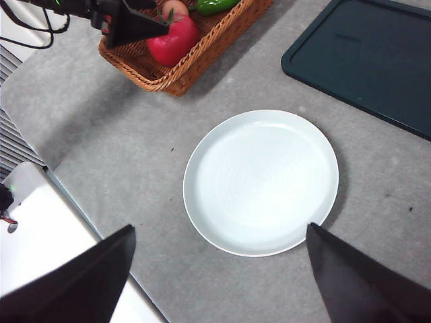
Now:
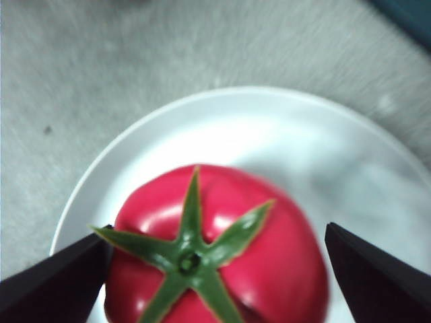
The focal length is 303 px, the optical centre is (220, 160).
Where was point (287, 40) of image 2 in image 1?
[261, 95]
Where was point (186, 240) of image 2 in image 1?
moved
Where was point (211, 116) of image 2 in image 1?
[236, 126]
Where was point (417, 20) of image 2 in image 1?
[307, 76]
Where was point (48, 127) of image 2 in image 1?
[172, 148]
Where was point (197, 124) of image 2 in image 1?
[231, 130]
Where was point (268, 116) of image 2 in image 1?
[257, 121]
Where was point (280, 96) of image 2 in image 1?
[259, 112]
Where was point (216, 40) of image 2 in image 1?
[234, 102]
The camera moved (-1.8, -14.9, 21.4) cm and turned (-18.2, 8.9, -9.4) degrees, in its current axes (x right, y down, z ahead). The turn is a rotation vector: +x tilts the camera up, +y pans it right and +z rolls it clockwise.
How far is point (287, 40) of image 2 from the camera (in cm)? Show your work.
In image 1: (261, 95)
Lens distortion: small
Without the rotation = (261, 95) rotated by (18.2, -8.9, 9.4) degrees = (235, -10)
Parallax in x = 235 - 287 = -52 px
Pixels from centre = 235 - 220 = 15 px
Depth = (focal length × move right - pixels from centre × move ahead) / parallax = (303 × (-1.8) - 15 × 21.4) / (-52) = (-545.4 - 321) / (-52) = -866.4 / (-52) = 16.7 cm
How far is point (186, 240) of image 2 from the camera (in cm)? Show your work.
In image 1: it moved, so can't triangulate
Estimated depth ≈ 9.0 cm
